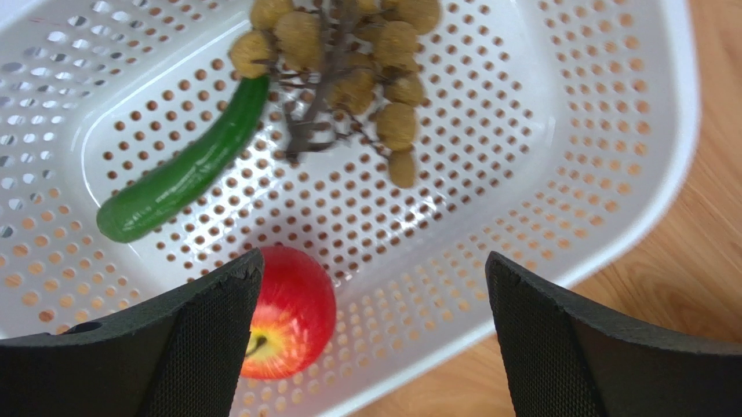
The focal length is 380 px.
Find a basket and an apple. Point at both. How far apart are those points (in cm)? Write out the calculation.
Basket: at (609, 200), depth: about 22.3 cm
Apple: at (291, 308), depth: about 21.0 cm
Difference across the image: about 19.6 cm
Depth difference = 22.3 - 21.0 = 1.3 cm
Total distance = sqrt(difference across the image^2 + depth difference^2) = sqrt(19.6^2 + 1.3^2) = 19.6 cm
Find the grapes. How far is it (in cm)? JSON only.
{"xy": [366, 69], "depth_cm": 20.6}
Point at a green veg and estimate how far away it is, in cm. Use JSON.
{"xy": [183, 178], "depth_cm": 21.8}
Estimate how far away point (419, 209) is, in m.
0.269
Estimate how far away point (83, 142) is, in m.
0.225
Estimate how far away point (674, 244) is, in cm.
31.1
